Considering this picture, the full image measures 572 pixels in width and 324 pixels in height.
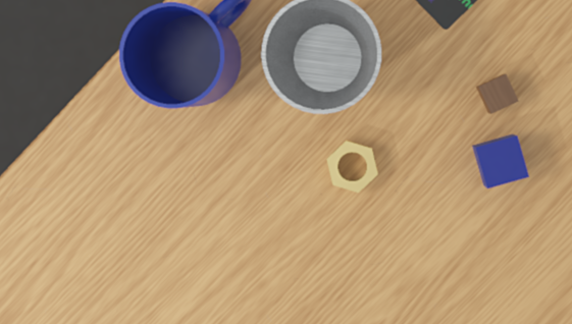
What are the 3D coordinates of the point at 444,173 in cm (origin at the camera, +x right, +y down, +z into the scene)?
(13.4, 1.0, 98.8)

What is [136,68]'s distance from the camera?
933mm

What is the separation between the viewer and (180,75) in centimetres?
99.6

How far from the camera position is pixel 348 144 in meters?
0.972

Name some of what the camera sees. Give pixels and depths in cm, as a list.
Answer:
- cup [321, 53]: 98.5 cm
- mug [184, 52]: 99.4 cm
- nut [352, 182]: 97.4 cm

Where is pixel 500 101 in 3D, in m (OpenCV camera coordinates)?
(0.176, -0.050, 0.956)

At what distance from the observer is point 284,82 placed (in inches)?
36.22

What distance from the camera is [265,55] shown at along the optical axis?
2.883 ft

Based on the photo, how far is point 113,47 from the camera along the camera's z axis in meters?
1.699

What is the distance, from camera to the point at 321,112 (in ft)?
2.881

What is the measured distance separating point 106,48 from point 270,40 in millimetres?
851

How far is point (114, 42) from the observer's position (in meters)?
1.698
